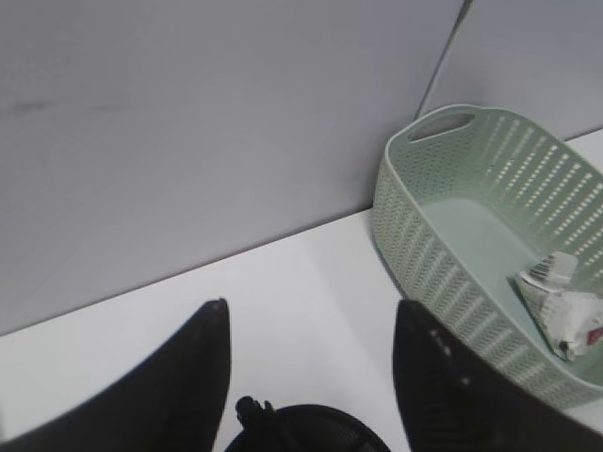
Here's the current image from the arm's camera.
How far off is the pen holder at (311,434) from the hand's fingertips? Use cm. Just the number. 10.8
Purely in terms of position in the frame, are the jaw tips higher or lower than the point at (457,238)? lower
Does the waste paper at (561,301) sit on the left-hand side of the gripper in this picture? no
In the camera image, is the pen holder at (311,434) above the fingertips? no
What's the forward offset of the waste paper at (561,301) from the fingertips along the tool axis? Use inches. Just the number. 7.4
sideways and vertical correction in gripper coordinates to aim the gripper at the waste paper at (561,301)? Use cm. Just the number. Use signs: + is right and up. (18.1, -10.9)
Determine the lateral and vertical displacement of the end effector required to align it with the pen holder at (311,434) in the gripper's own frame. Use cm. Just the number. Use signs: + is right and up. (0.1, -9.3)
